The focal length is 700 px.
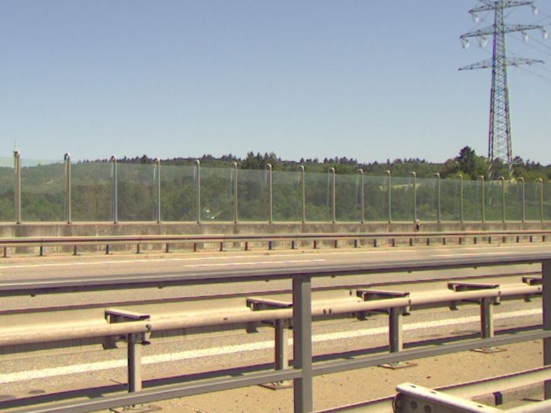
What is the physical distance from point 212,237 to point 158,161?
3.99 metres

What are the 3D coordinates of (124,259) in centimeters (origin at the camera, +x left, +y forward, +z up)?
(449, 2066, -155)

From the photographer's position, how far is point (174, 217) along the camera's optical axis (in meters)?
28.4

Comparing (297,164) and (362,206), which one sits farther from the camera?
(362,206)

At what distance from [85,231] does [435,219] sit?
2184cm

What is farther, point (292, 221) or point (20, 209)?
point (292, 221)

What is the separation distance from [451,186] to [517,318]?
32.9m

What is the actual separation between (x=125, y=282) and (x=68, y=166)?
1241cm

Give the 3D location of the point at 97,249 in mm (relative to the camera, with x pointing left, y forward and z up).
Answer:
(6234, 24165, -1475)

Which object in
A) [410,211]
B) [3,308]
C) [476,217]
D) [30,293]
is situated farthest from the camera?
[476,217]

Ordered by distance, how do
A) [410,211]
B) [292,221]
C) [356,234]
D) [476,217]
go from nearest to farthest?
[292,221], [356,234], [410,211], [476,217]

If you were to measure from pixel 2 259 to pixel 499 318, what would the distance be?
15554 mm

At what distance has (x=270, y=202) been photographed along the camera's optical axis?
32.0 m

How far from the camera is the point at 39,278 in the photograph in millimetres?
14171

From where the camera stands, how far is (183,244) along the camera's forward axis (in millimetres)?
27765

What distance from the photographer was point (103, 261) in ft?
65.7

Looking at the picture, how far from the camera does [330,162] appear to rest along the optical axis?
34.8m

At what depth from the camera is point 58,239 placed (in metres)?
23.5

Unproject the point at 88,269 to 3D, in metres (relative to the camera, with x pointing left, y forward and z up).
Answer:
(4.52, 16.69, -1.51)

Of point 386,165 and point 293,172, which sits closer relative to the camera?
point 293,172

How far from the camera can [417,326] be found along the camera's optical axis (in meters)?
8.95

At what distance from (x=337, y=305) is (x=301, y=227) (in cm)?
2581

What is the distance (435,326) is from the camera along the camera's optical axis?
27.8 feet
